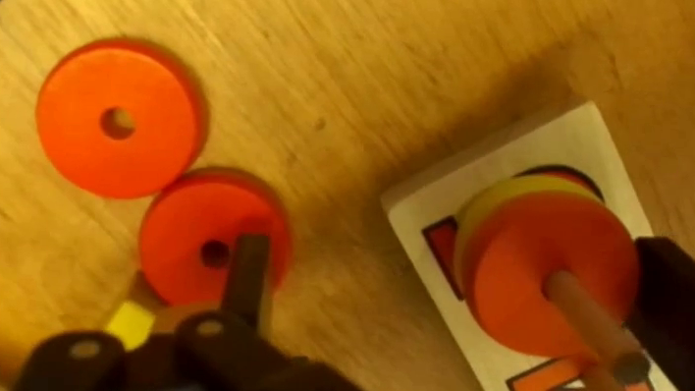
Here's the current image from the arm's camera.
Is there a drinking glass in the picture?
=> No, there isn't.
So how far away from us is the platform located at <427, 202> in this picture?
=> Approx. 16.8 cm.
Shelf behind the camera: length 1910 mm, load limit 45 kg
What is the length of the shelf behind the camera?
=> 1910 mm
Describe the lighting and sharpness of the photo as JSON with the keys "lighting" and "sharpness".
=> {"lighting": "warm, yellowish", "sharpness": "slightly blurry"}
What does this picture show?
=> Two flat orange-red discs with center holes lie on a wood-grain surface, next to a pale base with a peg holding stacked discs, with dark gripper parts at the edges.
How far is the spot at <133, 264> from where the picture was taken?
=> Approx. 18.0 cm.
